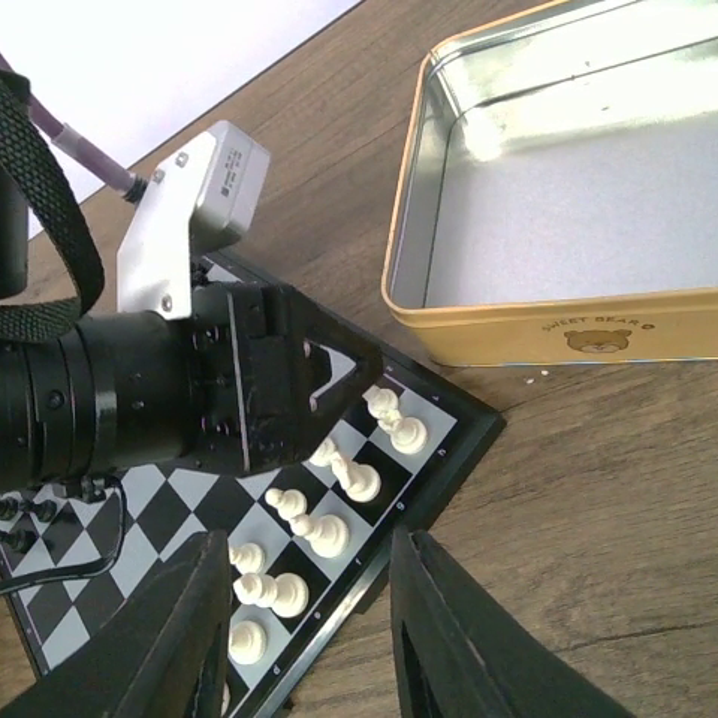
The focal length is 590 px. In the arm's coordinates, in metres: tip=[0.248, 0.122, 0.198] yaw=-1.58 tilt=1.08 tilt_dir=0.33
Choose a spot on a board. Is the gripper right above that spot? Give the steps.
Board: at (174, 501)
Spot straight below the gripper: (556, 651)
Gap right in the image ≈ -0.195 m
Gap up in the image ≈ 0.086 m
Image right, in the arm's axes = (cos(yaw), sin(yaw)) = (cos(-1.58), sin(-1.58)) = (-0.009, -1.000)
Image up, in the arm's axes = (-sin(yaw), cos(yaw)) = (1.000, -0.009)
Move = gap right × image right + gap up × image up = -0.195 × (-0.009, -1.000) + 0.086 × (1.000, -0.009) = (0.088, 0.194) m
Goal = tip + move = (0.248, 0.122) + (0.088, 0.194) = (0.336, 0.316) m
Length of the move = √(0.088² + 0.194²) = 0.213 m
Lined up (within 0.02 m)? 0.213 ≥ 0.02, so no
